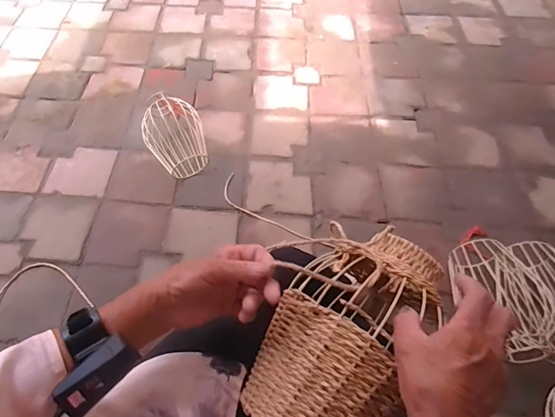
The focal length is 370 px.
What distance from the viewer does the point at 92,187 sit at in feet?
3.468

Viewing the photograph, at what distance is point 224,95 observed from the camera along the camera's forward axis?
1335mm

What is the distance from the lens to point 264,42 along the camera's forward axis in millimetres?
1510

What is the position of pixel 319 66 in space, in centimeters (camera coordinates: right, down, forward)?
(14.7, -55.0, 147.9)

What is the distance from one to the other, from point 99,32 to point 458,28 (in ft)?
4.928

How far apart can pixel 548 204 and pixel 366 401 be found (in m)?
1.135

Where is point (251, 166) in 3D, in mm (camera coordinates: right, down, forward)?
(-89, -130, 1165)

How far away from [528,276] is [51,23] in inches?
74.48

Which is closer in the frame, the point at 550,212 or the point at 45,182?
the point at 45,182

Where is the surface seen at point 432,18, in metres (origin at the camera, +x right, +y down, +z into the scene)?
(0.641, -0.812, 1.706)

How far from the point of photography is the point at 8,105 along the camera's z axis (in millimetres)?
1188

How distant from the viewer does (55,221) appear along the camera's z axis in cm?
96.8

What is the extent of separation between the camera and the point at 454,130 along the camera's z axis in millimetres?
1353

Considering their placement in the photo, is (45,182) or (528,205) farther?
(528,205)

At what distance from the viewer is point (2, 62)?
1.343m

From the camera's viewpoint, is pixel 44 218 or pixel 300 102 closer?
pixel 44 218

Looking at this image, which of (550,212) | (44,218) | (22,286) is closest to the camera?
(22,286)

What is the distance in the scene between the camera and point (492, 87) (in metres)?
1.507

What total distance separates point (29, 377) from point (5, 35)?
5.628 ft

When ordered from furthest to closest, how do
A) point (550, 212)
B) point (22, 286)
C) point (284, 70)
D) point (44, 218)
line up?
point (284, 70)
point (550, 212)
point (44, 218)
point (22, 286)

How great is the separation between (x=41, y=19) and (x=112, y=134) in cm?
81.7

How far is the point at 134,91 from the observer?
129.8cm

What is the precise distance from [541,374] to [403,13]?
1443mm
